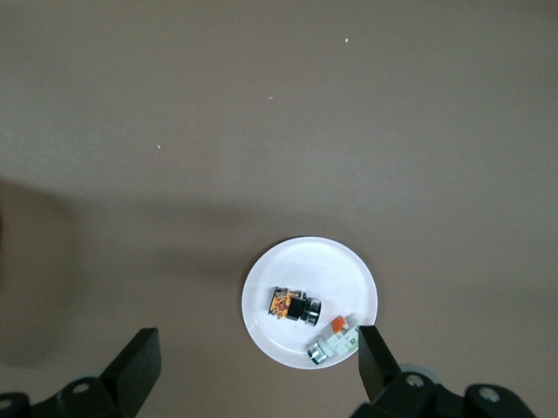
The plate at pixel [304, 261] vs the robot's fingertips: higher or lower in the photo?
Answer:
higher
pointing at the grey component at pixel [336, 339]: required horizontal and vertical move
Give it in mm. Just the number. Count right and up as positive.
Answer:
(86, -142)
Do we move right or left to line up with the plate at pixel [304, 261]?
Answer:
right
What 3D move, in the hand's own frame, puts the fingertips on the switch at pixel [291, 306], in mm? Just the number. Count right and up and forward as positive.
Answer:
(28, -99, 273)
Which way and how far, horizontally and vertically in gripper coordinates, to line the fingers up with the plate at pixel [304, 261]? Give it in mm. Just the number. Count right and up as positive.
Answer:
(47, -47)
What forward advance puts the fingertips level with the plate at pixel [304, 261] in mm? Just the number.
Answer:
301
